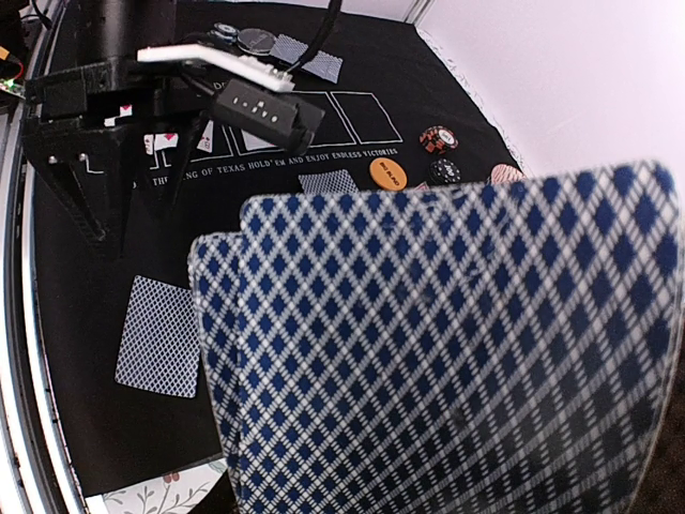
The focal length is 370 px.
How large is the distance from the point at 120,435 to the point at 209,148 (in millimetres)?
268

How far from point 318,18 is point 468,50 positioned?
315mm

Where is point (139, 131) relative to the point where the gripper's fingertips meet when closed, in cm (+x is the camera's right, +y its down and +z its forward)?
(-9.4, -10.8, 4.7)

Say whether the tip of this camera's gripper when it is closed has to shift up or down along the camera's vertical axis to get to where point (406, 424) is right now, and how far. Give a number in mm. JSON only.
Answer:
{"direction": "up", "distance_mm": 28}

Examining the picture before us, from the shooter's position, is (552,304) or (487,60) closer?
(552,304)

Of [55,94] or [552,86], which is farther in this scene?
[552,86]

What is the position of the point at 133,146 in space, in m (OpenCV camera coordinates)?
(-0.094, -0.048, 0.138)

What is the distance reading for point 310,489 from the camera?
52 millimetres

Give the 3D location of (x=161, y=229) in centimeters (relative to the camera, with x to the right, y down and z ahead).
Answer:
(-15.5, -2.2, 28.2)

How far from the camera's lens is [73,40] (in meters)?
0.313

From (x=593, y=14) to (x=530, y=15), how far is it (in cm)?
12.6

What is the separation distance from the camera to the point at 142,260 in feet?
0.861

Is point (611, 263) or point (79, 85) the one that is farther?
point (79, 85)

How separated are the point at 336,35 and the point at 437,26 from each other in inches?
11.80

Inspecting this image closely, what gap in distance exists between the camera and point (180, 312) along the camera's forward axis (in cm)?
25.9

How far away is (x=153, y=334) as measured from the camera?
24.1 cm

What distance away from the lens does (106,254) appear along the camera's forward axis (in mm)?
164

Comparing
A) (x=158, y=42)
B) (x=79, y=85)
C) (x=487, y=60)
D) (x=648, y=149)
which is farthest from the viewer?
(x=487, y=60)

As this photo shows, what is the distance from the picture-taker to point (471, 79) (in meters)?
0.656

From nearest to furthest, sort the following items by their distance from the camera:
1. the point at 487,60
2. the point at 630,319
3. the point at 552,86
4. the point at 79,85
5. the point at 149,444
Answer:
the point at 630,319
the point at 79,85
the point at 149,444
the point at 552,86
the point at 487,60

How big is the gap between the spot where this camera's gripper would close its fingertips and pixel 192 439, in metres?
0.187

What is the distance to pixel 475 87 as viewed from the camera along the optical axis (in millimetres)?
652

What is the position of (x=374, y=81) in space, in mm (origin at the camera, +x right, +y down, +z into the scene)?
(44, -262, 509)

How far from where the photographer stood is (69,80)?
0.372ft

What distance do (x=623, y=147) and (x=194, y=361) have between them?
2.075 ft

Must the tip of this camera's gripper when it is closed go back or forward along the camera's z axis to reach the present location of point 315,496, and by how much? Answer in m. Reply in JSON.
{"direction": "back", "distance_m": 0.041}

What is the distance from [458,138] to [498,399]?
548mm
